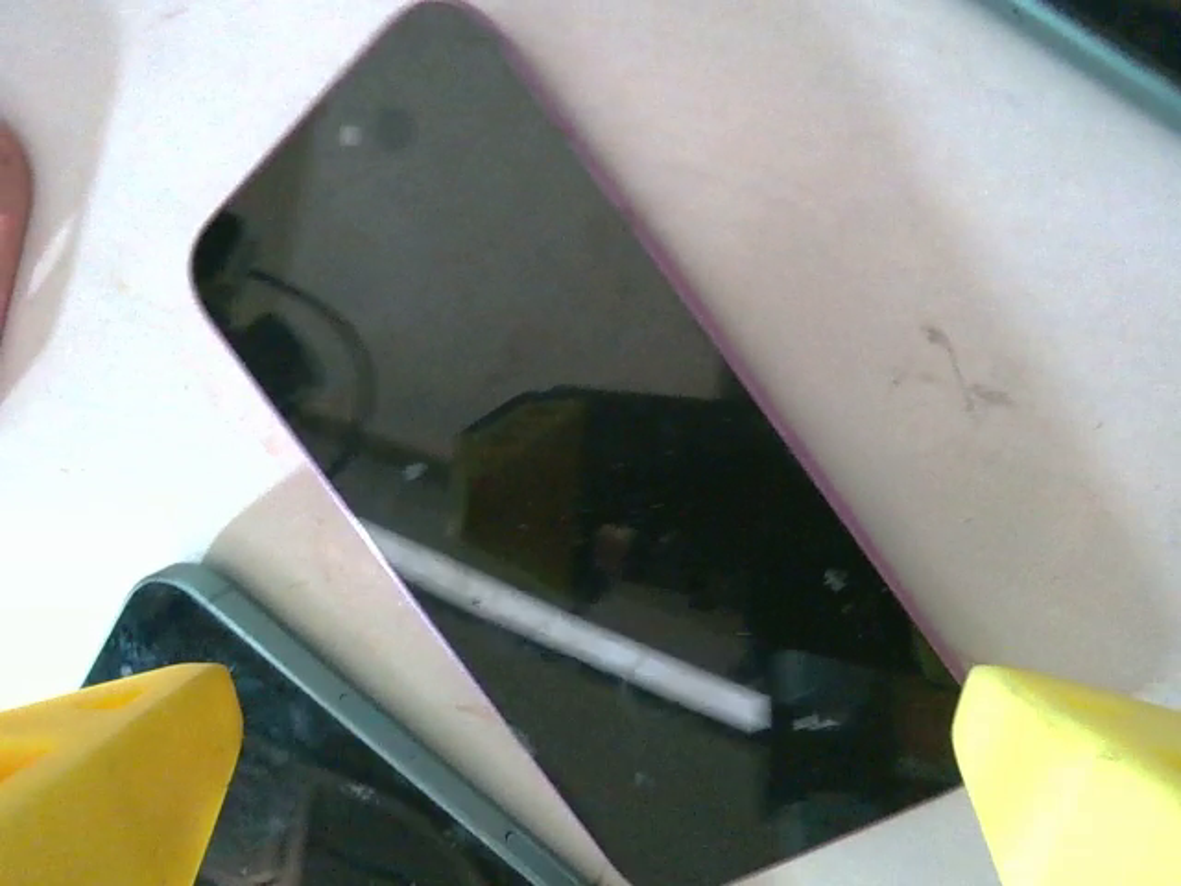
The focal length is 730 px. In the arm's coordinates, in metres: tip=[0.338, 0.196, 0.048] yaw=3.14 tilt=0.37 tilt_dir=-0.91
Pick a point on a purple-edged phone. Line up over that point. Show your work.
Purple-edged phone: pixel (554, 480)
Spot straight below the gripper: (634, 618)
Error right in the picture ≈ -0.014 m
Error up in the picture ≈ 0.023 m
Picture right, in the arm's axes = (cos(yaw), sin(yaw)) = (cos(3.14), sin(3.14)) = (-1.000, 0.002)
Picture up, in the arm's axes = (-sin(yaw), cos(yaw)) = (-0.002, -1.000)
Move = error right · picture right + error up · picture up = -0.014 · (-1.000, 0.002) + 0.023 · (-0.002, -1.000) = (0.014, -0.023) m
Target = tip + move = (0.338, 0.196) + (0.014, -0.023) = (0.352, 0.173) m
Length of the move = √(0.014² + (-0.023)²) = 0.027 m
Already lined up (within 0.02 m)? 0.027 ≥ 0.02, so no
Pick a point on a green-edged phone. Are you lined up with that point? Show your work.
Green-edged phone: pixel (277, 739)
Spot straight below the gripper: (634, 618)
Error right in the picture ≈ -0.070 m
Error up in the picture ≈ -0.032 m
Picture right, in the arm's axes = (cos(yaw), sin(yaw)) = (cos(3.14), sin(3.14)) = (-1.000, 0.002)
Picture up, in the arm's axes = (-sin(yaw), cos(yaw)) = (-0.002, -1.000)
Move = error right · picture right + error up · picture up = -0.070 · (-1.000, 0.002) + (-0.032) · (-0.002, -1.000) = (0.070, 0.032) m
Target = tip + move = (0.338, 0.196) + (0.070, 0.032) = (0.408, 0.228) m
Length of the move = √(0.070² + 0.032²) = 0.077 m
Lined up (within 0.02 m)? 0.077 ≥ 0.02, so no
